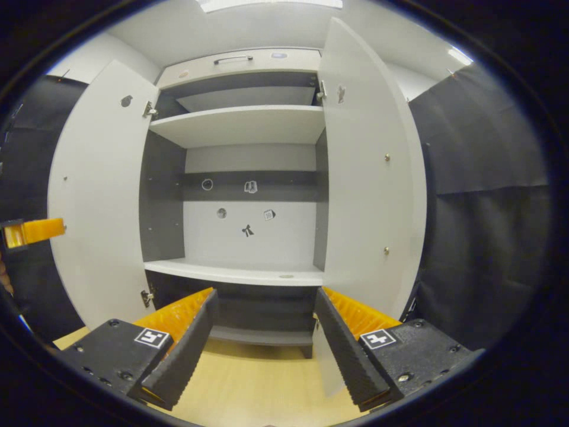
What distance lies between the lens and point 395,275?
0.136 m

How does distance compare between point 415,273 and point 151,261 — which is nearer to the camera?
point 415,273

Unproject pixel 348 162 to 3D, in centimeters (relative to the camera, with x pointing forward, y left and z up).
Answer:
(26.7, -9.8, 8.6)

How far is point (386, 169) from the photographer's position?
162 mm

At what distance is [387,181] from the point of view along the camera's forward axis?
16.1 centimetres

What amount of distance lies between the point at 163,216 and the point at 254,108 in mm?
453

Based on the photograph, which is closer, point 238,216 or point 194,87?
point 194,87

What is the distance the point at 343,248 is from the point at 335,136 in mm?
228

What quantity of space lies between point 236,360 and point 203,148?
2.941 feet

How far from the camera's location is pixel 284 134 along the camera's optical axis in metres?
0.543

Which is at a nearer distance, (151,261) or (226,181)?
(151,261)

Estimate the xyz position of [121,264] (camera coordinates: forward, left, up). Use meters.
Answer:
(0.307, 0.378, -0.136)

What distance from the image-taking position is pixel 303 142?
0.617 meters

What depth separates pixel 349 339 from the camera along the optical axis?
2.95 inches

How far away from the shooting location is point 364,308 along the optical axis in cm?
10.8

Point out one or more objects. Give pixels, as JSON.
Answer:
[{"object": "wooden floor", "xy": [253, 385]}]

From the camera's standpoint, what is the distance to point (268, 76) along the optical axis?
0.405m

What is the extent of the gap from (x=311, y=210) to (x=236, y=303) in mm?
468
